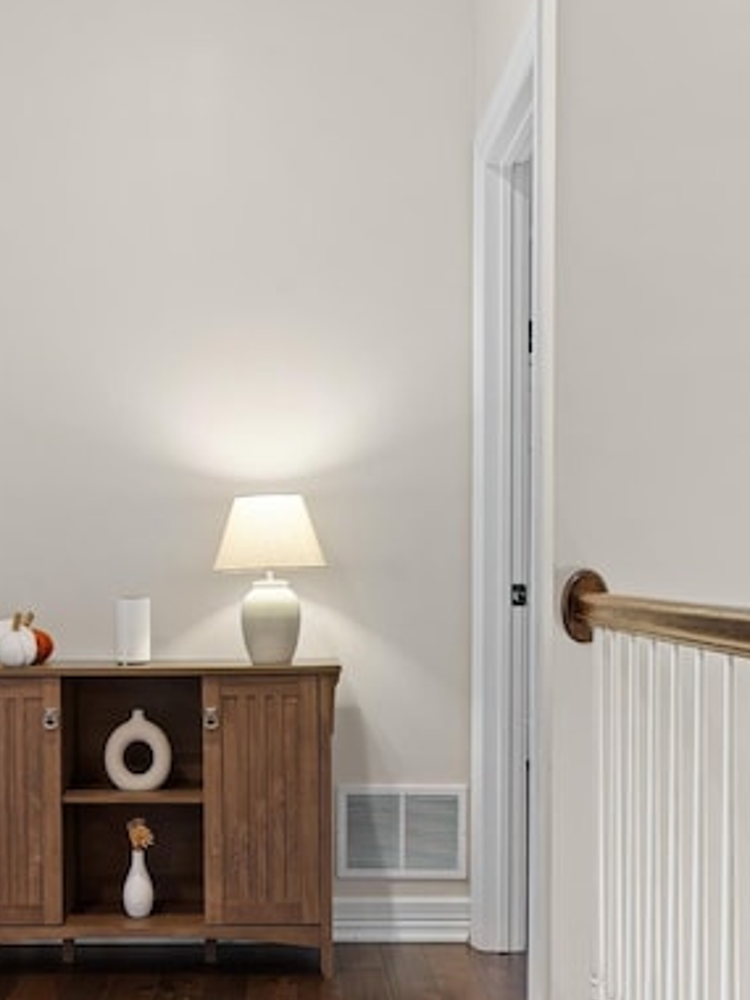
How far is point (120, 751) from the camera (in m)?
3.734
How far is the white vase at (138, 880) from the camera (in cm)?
368.0
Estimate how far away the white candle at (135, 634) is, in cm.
375.2
